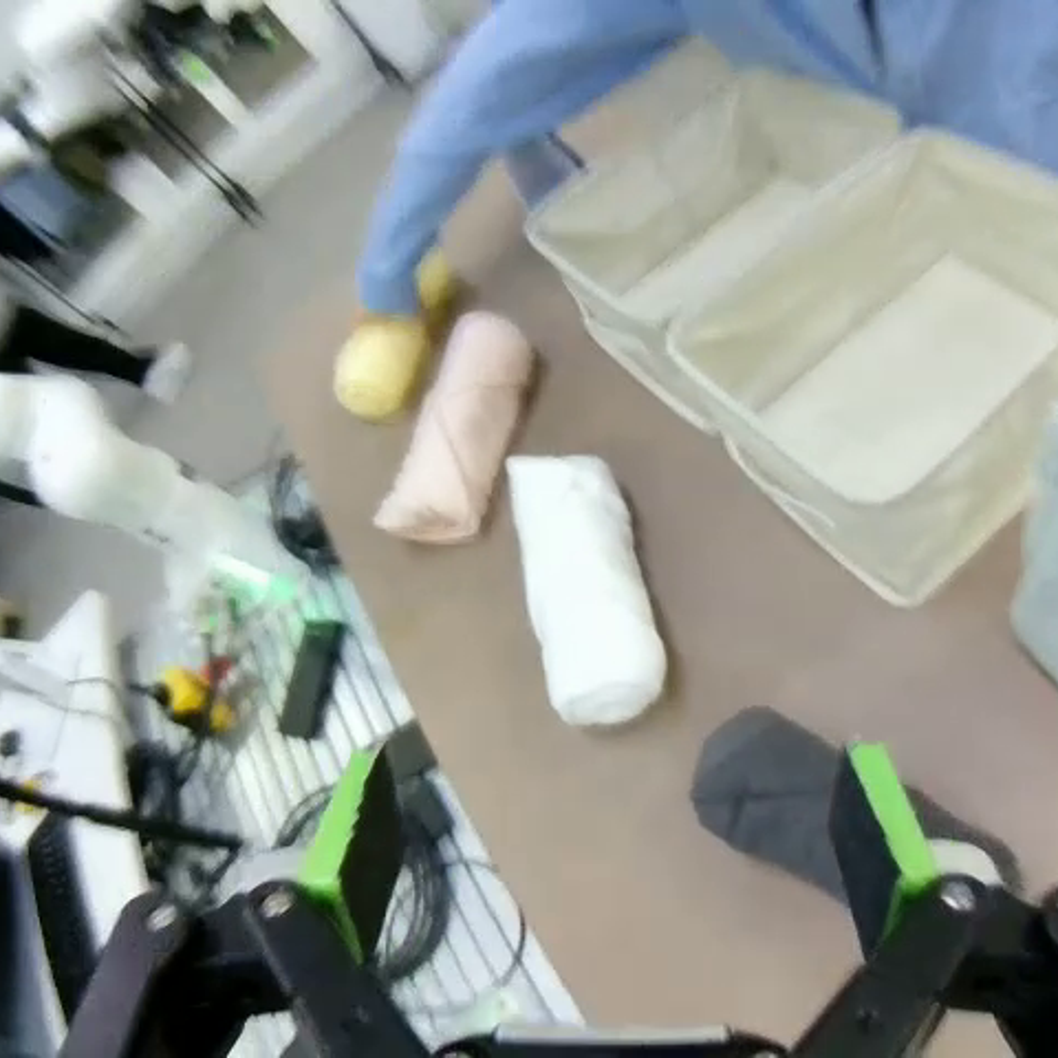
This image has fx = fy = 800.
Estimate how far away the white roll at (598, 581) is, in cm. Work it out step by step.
Actual size ≈ 8.3 cm
Edge pixels: (528, 599), (639, 572)
Size in pixels = √((639 − 528)² + (599 − 572)²) = 114 px
Depth = focal length × actual size / size in pixels = 800 × 8.3 / 114 = 58.2 cm
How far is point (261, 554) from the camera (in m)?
1.02
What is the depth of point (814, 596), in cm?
55.8
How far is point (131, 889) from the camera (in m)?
0.82
